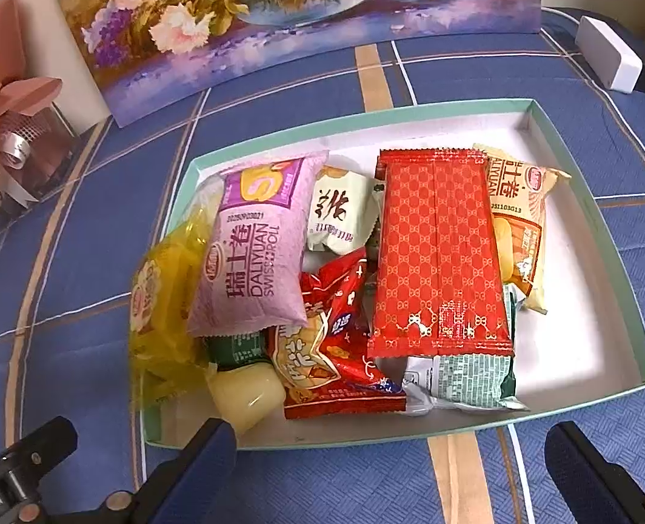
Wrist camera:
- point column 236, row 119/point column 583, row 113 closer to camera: point column 583, row 113
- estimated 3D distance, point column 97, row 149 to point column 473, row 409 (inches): 22.7
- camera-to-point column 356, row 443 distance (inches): 6.3
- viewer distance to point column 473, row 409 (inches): 6.4
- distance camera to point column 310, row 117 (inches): 13.3
